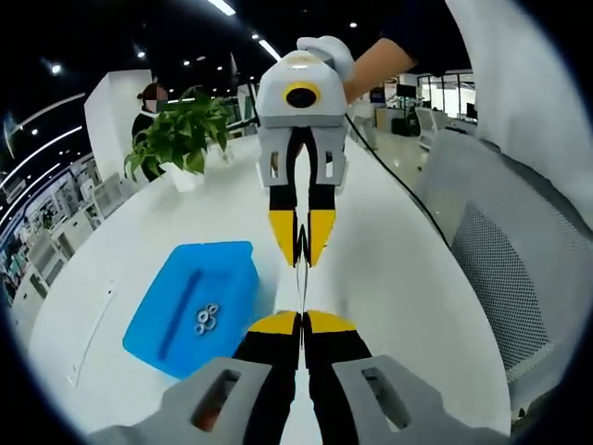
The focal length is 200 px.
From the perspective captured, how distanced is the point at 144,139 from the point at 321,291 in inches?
27.57

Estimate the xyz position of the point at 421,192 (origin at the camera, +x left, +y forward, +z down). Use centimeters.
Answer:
(-24.4, 33.9, -6.2)

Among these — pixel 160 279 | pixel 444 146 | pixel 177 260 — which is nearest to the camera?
pixel 160 279

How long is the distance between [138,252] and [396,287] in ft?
1.614

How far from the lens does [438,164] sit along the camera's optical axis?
11.64 inches

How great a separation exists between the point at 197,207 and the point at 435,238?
527mm

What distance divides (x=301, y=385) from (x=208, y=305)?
0.144m

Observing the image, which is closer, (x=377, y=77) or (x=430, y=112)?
(x=377, y=77)

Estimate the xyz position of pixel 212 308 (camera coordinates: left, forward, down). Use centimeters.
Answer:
(10.5, 20.2, 10.2)

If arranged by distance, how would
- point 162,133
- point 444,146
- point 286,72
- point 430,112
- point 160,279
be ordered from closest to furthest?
point 286,72
point 160,279
point 444,146
point 162,133
point 430,112

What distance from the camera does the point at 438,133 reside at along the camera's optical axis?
0.284 metres

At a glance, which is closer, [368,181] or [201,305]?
[201,305]

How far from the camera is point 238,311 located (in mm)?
174

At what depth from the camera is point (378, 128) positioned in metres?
4.864

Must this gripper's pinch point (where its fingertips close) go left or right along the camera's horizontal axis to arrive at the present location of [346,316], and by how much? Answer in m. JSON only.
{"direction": "right", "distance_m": 0.043}

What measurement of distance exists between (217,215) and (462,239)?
47.4cm

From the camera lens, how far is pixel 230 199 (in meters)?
0.465

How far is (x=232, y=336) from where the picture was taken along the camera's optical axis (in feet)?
0.491

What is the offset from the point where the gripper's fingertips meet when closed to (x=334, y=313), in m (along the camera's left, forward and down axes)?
(-0.032, 0.072, 0.036)

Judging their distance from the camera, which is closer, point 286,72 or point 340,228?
point 286,72

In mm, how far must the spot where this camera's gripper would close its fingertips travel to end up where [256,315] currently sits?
106

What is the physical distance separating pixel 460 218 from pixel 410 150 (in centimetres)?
402.6

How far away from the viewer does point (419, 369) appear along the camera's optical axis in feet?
0.373

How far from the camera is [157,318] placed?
0.542 ft

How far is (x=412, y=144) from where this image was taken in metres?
3.847

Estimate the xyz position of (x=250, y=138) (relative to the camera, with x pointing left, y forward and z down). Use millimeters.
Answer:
(395, 1415, -669)

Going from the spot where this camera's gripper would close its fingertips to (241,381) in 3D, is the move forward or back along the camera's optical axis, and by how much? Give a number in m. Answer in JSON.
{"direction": "back", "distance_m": 0.072}
